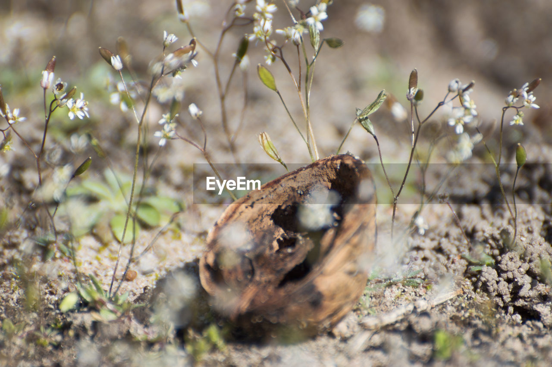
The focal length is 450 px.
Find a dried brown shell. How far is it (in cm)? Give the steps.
Position in the image: (293, 252)
Edge pixels: (217, 308), (373, 184)
Size in the image = √((373 - 217)² + (308 - 184)²) = 199 px
Physical size ≈ 3.1 cm
Depth = focal length · physical size / size in the image = 450 · 3.1 / 199 = 7.0 cm
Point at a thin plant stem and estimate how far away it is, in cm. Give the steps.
Position in the image: (404, 181)
Edge pixels: (390, 237), (421, 122)
Size in the image = √((421 - 390)² + (237 - 122)²) = 119 px
Physical size ≈ 2.0 cm
Depth = focal length · physical size / size in the image = 450 · 2.0 / 119 = 7.6 cm
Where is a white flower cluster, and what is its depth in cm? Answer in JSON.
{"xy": [464, 108], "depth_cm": 7.2}
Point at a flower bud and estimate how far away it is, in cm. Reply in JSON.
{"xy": [270, 148], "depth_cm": 7.9}
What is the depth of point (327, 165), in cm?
7.2
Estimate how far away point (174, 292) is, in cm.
7.8
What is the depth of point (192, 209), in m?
0.097
